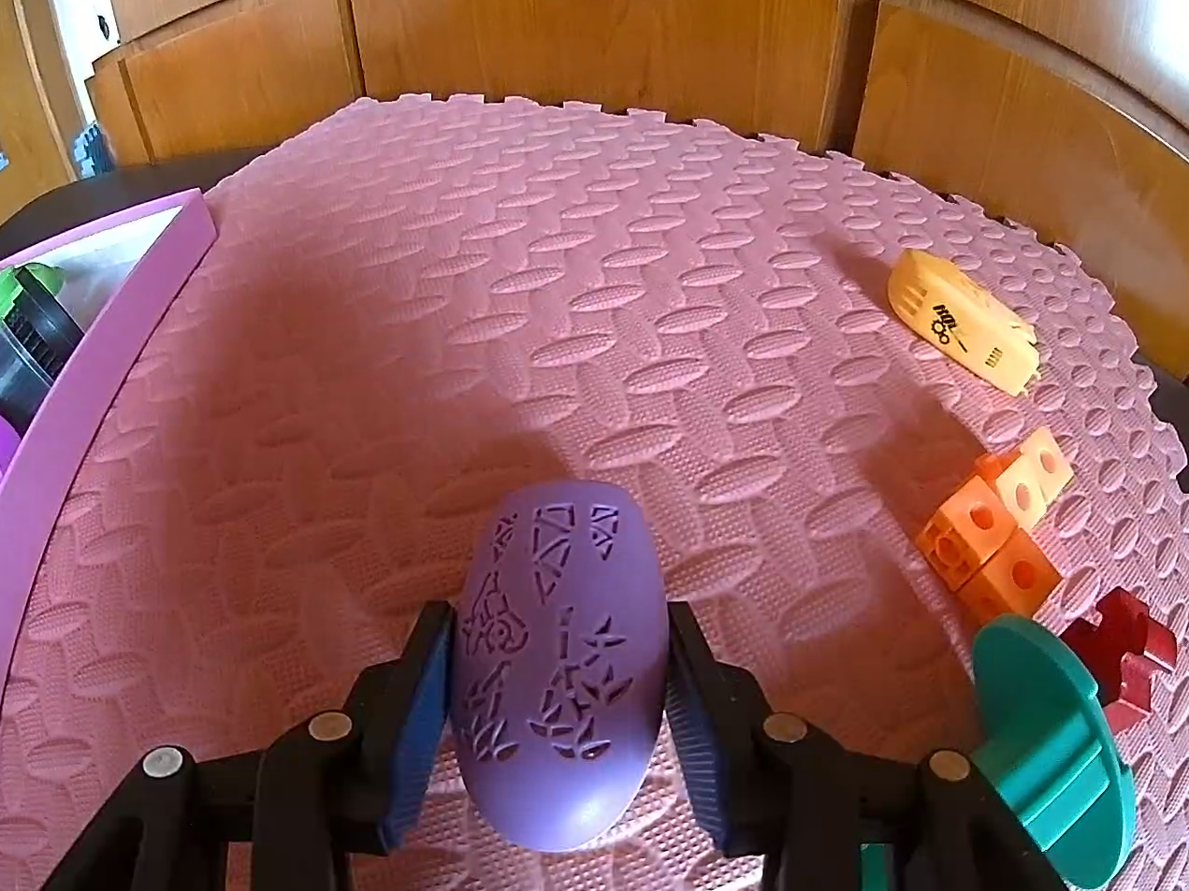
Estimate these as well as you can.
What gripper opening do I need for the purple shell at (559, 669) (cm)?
The purple shell at (559, 669) has a width of 3.9 centimeters.

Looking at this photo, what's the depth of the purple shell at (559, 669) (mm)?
The purple shell at (559, 669) is at a depth of 93 millimeters.

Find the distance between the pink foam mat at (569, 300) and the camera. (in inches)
In this image, the depth of the pink foam mat at (569, 300) is roughly 7.9 inches.

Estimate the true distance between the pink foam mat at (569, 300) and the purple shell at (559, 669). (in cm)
A straight line from the pink foam mat at (569, 300) to the purple shell at (559, 669) would be 14.3 centimeters long.

